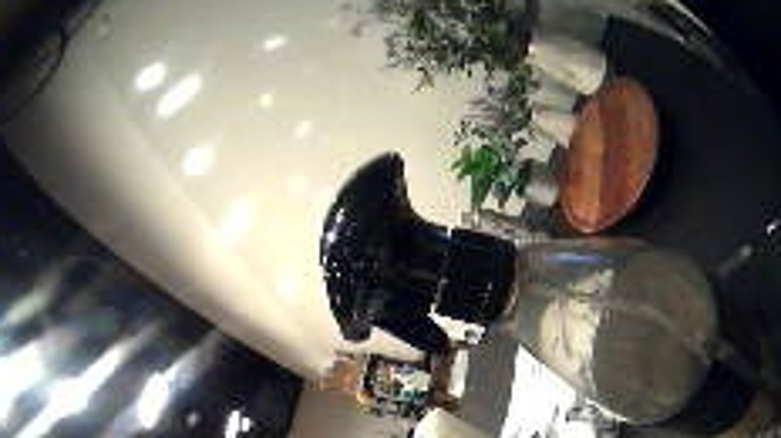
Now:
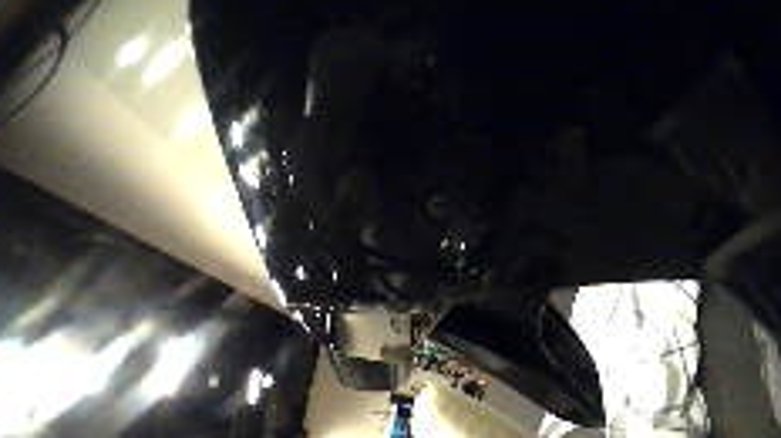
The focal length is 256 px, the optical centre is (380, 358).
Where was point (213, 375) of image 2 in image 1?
[191, 413]
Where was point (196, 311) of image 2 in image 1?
[180, 346]
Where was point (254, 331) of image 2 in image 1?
[233, 372]
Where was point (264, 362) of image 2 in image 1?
[242, 404]
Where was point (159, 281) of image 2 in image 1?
[148, 313]
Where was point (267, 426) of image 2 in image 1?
out of view
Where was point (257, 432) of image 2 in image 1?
out of view
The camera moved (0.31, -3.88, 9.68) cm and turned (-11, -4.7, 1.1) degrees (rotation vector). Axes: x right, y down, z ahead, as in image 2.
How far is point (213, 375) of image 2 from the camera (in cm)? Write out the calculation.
Same point in image 1: (191, 413)
Lens distortion: too large to triangulate
Depth ≈ 352.3 cm
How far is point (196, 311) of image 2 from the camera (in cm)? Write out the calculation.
Same point in image 1: (180, 346)
Lens distortion: too large to triangulate
Depth ≈ 304.8 cm
